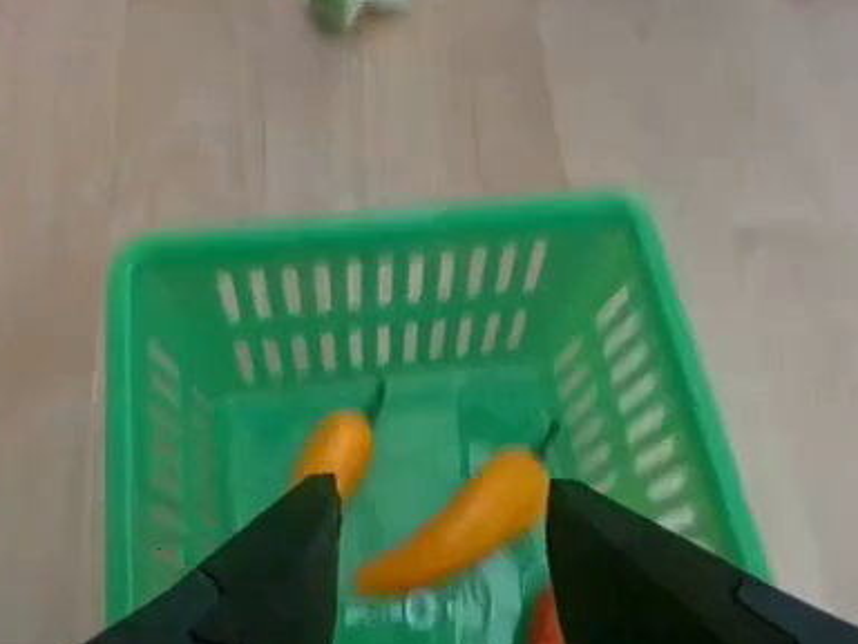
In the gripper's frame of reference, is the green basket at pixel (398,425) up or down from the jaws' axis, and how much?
2.1 centimeters down
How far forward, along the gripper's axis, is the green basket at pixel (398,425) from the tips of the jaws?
About 7.9 centimeters
